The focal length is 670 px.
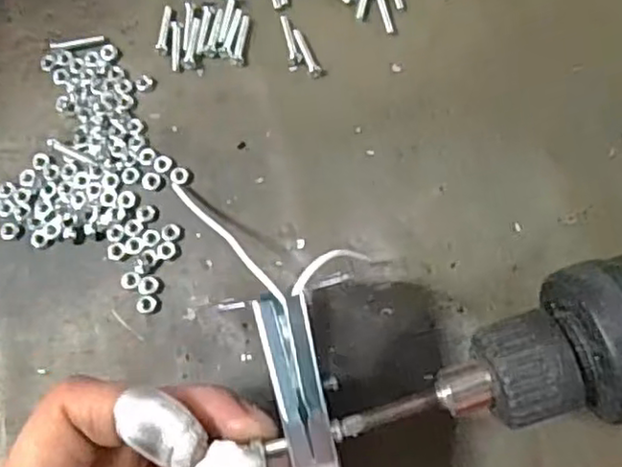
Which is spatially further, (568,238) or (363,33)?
(363,33)

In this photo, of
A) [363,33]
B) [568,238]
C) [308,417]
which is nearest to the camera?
[308,417]

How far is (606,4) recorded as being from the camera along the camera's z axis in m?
0.28

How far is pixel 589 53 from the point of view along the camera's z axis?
0.900ft

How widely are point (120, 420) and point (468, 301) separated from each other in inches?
5.23

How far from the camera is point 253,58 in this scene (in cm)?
28.1

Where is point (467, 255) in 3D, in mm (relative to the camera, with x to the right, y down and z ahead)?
(59, 8, 256)

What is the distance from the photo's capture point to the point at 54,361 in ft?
0.83

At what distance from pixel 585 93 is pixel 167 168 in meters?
0.17

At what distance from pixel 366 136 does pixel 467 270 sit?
6.6 cm

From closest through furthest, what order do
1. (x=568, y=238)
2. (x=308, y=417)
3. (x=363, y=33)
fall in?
(x=308, y=417), (x=568, y=238), (x=363, y=33)

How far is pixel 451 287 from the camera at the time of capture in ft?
0.83

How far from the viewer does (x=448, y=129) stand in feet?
0.88

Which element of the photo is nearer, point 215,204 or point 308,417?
point 308,417

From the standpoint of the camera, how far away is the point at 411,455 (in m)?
0.24

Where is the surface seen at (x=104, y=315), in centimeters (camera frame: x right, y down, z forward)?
(-7.9, 3.1, 26.0)

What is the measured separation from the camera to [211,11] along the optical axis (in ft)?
0.94

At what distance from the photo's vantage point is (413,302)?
0.831 ft

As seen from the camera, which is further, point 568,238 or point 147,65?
point 147,65

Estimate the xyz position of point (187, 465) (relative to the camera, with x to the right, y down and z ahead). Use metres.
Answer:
(-0.032, 0.059, 0.175)

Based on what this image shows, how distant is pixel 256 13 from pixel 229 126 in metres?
0.05

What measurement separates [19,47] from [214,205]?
0.12 m

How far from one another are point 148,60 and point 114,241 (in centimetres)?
8.0
